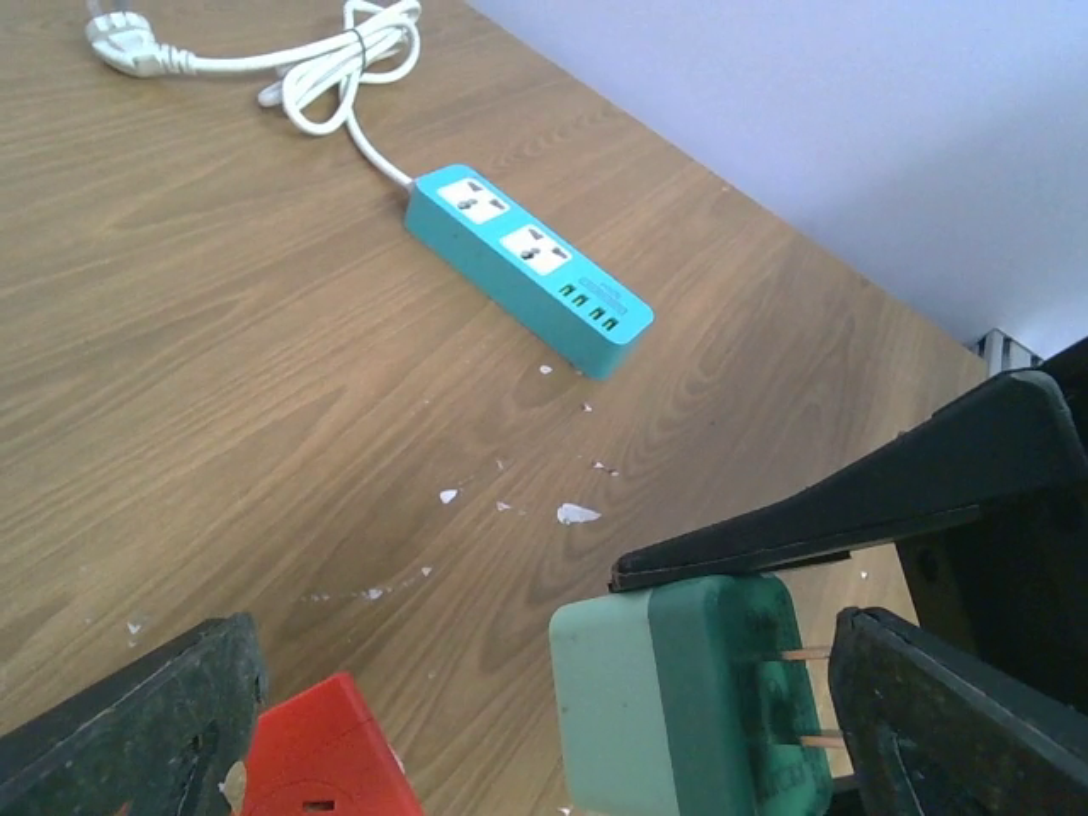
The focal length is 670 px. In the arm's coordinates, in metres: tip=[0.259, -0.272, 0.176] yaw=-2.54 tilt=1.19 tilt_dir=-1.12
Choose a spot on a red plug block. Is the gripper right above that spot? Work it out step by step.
Red plug block: pixel (323, 757)
Going straight down, the gripper lands at: (399, 804)
Error right in the picture ≈ -0.020 m
Error up in the picture ≈ 0.009 m
Picture right, in the arm's axes = (cos(yaw), sin(yaw)) = (cos(-2.54), sin(-2.54)) = (-0.824, -0.566)
Picture up, in the arm's axes = (-sin(yaw), cos(yaw)) = (0.566, -0.824)
Move = error right * picture right + error up * picture up = -0.020 * (-0.824, -0.566) + 0.009 * (0.566, -0.824) = (0.022, 0.004) m
Goal = tip + move = (0.259, -0.272) + (0.022, 0.004) = (0.281, -0.268) m
Distance to move = sqrt(0.022^2 + 0.004^2) = 0.022 m
Lined up (within 0.02 m)? 0.022 >= 0.02, so no
